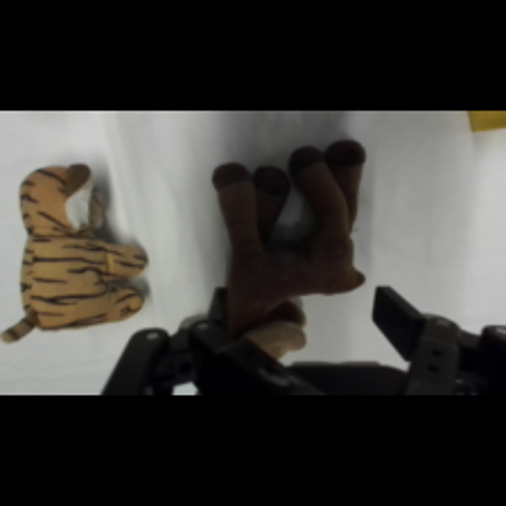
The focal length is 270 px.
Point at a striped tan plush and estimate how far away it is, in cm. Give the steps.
Location: (71, 258)
Endpoints: (72, 327), (91, 172)
Span in the image = √((91 − 72)² + (327 − 172)²) = 156 px
Physical span ≈ 12.2 cm
Distance from the camera = focal length × physical span ÷ span in the image = 270 × 12.2 ÷ 156 = 21.1 cm
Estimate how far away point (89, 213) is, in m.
0.213
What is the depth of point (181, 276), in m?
0.270
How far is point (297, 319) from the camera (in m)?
0.252
